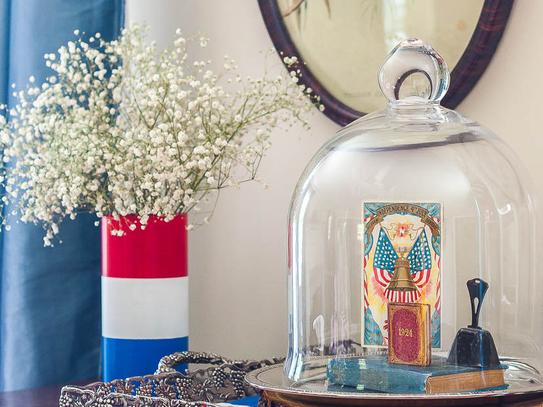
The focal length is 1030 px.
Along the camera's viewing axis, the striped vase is 116.5 cm out.
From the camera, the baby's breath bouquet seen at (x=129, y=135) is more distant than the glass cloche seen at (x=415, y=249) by 21.6 cm.
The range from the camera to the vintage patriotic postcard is 93.4 cm.
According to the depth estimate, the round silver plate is 88.0 cm from the camera.
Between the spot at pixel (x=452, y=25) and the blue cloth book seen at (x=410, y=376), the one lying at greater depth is the spot at pixel (x=452, y=25).
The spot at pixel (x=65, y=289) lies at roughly 133.2 cm from the camera.
